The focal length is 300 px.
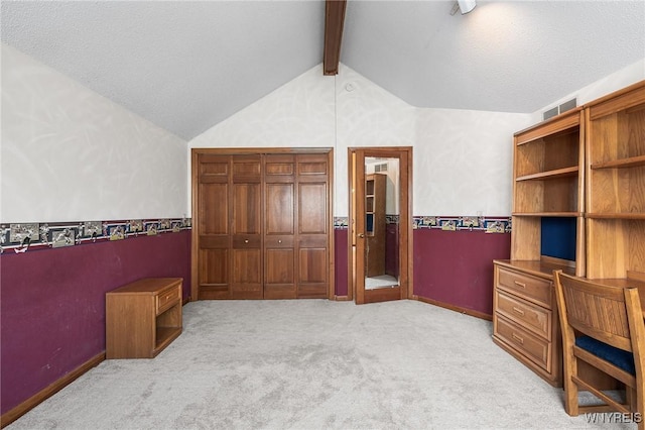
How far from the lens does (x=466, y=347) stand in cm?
281

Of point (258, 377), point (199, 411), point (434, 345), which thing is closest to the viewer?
point (199, 411)

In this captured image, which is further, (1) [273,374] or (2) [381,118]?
(2) [381,118]

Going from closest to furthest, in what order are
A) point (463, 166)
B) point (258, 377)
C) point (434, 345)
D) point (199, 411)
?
point (199, 411), point (258, 377), point (434, 345), point (463, 166)

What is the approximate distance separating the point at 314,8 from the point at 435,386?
3652 mm

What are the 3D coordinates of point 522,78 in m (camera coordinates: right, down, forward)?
(1.89, -1.29, 2.85)

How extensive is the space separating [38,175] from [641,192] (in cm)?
418

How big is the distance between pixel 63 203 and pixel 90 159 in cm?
44

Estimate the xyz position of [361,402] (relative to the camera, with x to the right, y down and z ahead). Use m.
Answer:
(0.26, 1.24, 2.00)

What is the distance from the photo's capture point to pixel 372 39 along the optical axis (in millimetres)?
3564

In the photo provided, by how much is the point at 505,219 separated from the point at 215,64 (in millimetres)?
3632

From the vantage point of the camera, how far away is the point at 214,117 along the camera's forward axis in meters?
4.18

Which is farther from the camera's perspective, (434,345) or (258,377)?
(434,345)

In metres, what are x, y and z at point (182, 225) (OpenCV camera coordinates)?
(-1.93, 0.15, 4.18)

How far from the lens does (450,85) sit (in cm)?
352

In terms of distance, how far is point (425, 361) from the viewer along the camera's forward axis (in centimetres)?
254

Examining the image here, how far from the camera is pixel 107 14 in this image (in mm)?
2043

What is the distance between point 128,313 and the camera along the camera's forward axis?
2637 millimetres

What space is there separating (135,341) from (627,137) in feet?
13.7

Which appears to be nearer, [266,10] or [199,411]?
[199,411]

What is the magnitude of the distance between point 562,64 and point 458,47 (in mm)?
882

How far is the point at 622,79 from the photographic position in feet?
7.64

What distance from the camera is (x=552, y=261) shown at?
276cm
